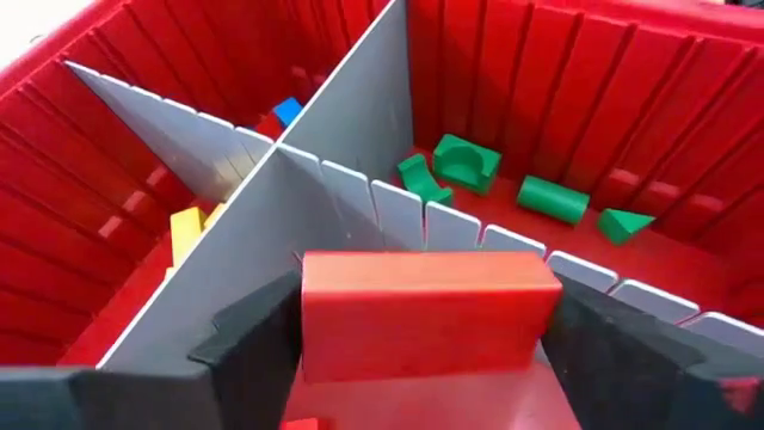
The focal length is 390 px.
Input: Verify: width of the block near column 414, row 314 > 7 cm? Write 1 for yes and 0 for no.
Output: 0
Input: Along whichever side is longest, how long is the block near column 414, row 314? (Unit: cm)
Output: roughly 5.8 cm
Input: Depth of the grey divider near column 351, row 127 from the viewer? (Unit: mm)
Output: roughly 285 mm
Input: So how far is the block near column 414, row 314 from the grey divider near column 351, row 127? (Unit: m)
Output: roughly 0.220 m
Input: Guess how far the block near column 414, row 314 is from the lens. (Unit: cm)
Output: roughly 8.7 cm
